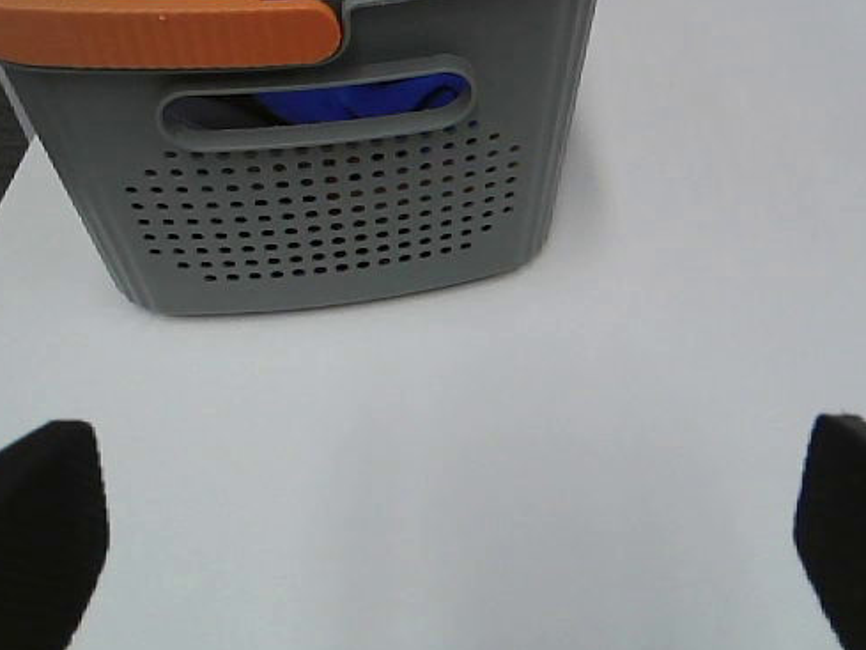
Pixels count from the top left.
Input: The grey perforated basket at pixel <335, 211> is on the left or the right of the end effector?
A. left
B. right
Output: A
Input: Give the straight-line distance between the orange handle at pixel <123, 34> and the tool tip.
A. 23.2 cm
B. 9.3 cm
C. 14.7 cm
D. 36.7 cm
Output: A
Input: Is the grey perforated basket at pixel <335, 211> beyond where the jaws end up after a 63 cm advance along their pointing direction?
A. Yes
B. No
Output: B
